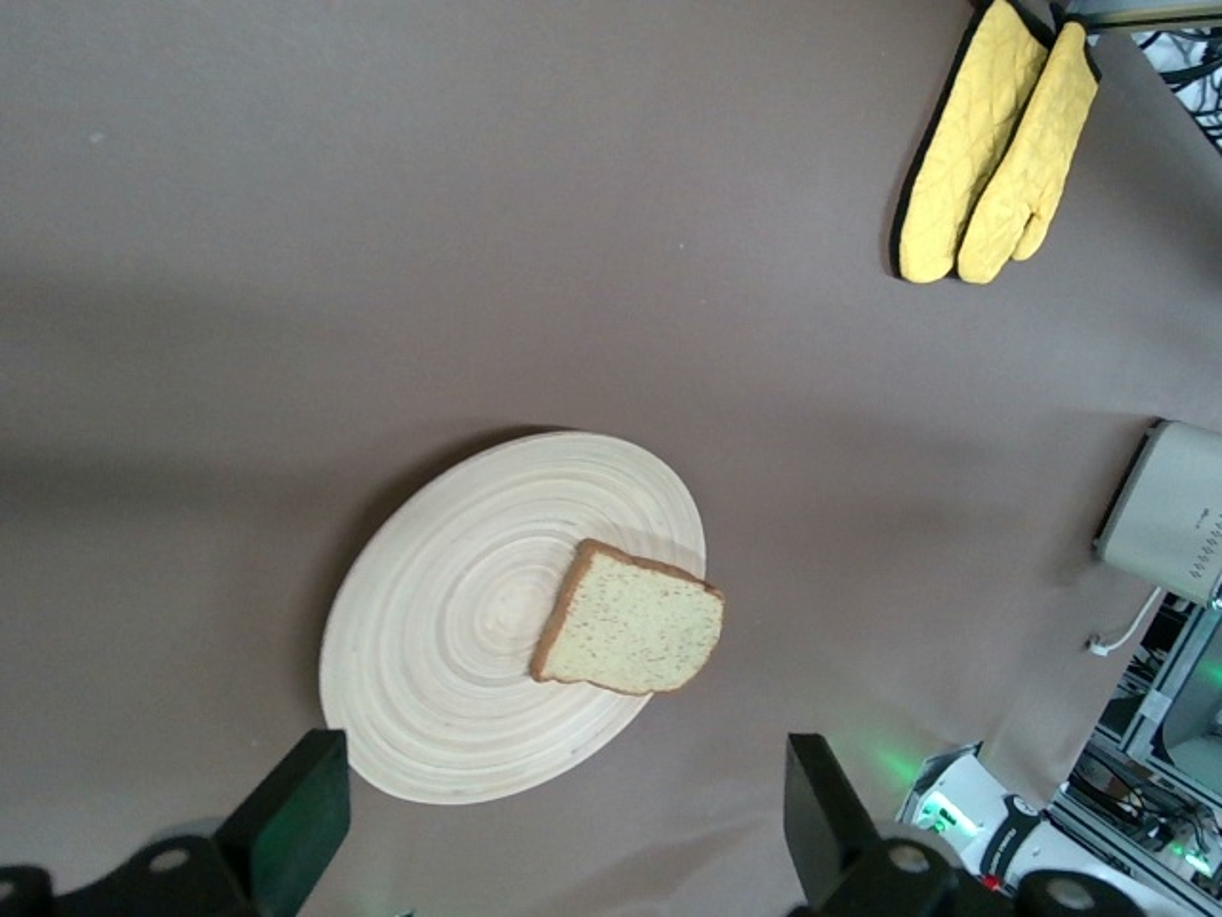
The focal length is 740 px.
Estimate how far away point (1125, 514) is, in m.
1.14
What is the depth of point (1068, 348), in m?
0.89
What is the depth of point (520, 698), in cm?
57.7
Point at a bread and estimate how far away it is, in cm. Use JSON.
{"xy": [634, 625], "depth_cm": 57.7}
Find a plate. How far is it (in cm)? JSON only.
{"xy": [443, 602], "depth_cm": 50.7}
